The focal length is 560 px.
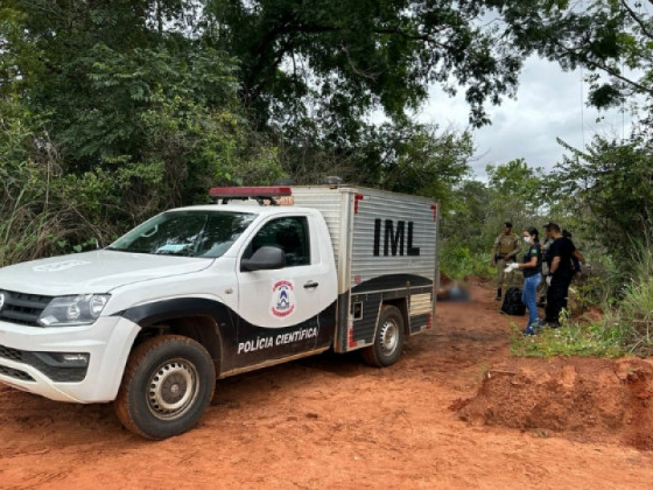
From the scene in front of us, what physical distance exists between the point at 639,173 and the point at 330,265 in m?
5.47

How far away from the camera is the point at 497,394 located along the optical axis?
5.01 m

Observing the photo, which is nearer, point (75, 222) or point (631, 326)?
point (631, 326)

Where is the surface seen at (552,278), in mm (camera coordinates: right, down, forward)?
(3623, 533, 8969)

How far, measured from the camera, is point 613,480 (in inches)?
147

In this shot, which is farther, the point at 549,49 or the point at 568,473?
the point at 549,49

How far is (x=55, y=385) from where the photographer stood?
3846mm

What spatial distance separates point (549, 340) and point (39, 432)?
15.9 ft

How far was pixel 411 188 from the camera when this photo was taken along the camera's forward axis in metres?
15.5

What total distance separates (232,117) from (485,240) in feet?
57.1

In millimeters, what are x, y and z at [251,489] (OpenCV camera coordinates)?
(-471, 1530, 3513)

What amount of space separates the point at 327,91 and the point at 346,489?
42.7 feet

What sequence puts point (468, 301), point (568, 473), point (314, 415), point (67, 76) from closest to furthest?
point (568, 473), point (314, 415), point (67, 76), point (468, 301)

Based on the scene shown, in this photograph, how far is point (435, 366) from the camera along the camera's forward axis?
23.8 feet

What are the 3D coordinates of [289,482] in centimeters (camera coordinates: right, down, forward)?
(-24, 154, 364)

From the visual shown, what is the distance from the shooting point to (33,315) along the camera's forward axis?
4017 mm

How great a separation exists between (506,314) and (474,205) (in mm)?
17280

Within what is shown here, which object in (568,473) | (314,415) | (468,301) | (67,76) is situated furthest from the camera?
(468,301)

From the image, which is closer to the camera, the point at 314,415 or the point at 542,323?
the point at 314,415

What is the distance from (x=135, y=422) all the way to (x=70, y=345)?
76cm

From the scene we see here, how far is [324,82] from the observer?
1523cm

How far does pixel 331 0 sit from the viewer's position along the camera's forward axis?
11585 millimetres

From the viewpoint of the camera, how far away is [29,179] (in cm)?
771
